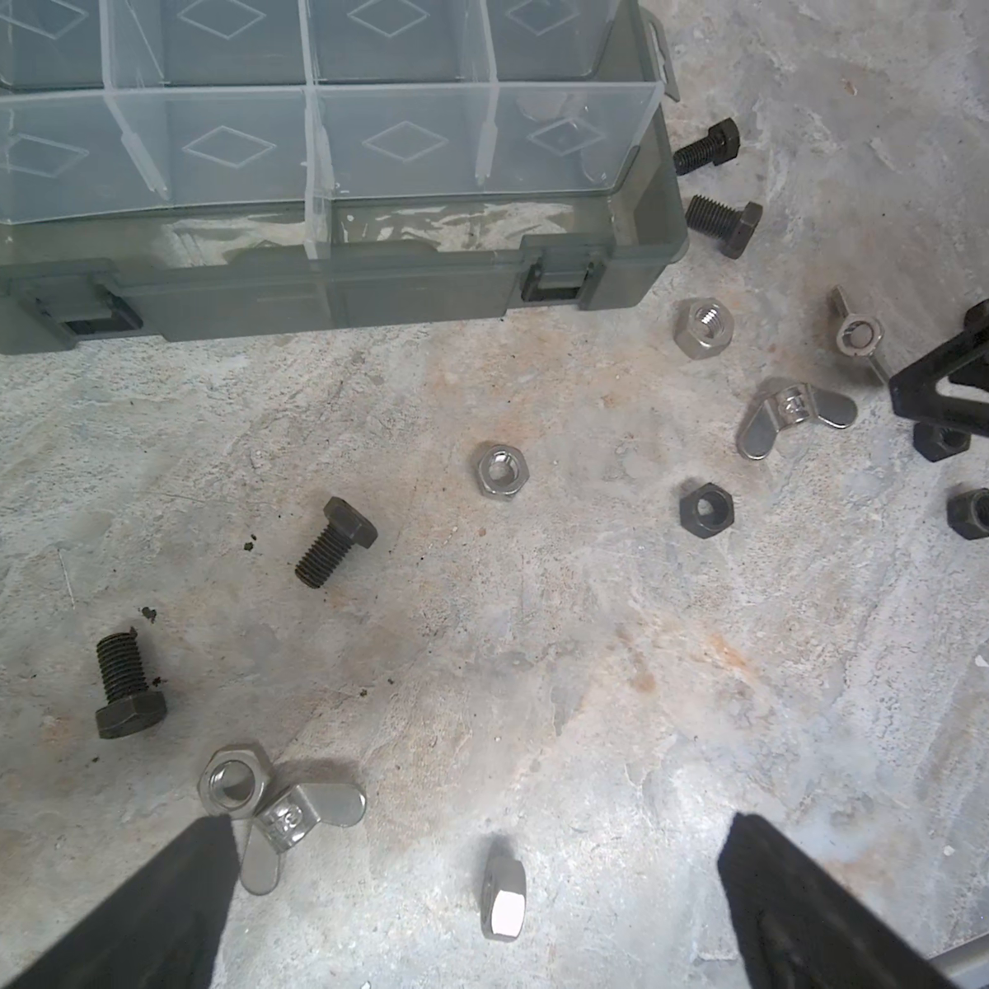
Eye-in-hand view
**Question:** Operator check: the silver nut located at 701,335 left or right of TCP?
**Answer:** right

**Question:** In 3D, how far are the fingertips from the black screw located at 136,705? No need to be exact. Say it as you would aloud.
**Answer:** one hundred sixty-six millimetres

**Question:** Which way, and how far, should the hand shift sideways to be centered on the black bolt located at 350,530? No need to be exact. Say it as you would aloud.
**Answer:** fifty millimetres to the left

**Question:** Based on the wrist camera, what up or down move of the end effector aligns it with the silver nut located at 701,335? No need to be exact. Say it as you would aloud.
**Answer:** forty-three millimetres up

